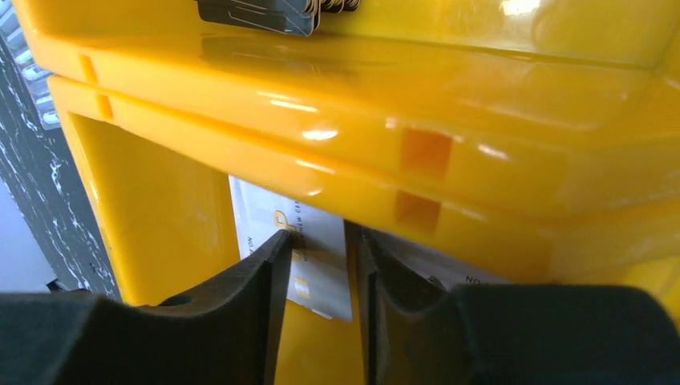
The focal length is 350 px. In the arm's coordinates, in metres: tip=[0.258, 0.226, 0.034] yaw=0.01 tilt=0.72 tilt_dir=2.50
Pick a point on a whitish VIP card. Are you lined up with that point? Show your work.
Whitish VIP card: pixel (268, 212)
Where the gripper would land if lowered straight down: (322, 237)
Gap right in the picture ≈ -0.020 m
Gap up in the picture ≈ 0.009 m
Picture right, in the arm's axes = (cos(yaw), sin(yaw)) = (cos(0.01), sin(0.01)) = (1.000, 0.010)
Picture up, in the arm's axes = (-sin(yaw), cos(yaw)) = (-0.010, 1.000)
Move = gap right × picture right + gap up × picture up = -0.020 × (1.000, 0.010) + 0.009 × (-0.010, 1.000) = (-0.020, 0.009) m
Target = tip + move = (0.258, 0.226) + (-0.020, 0.009) = (0.238, 0.235) m
Distance to move = √((-0.020)² + 0.009²) = 0.022 m
Lined up (within 0.02 m)? 0.022 ≥ 0.02, so no
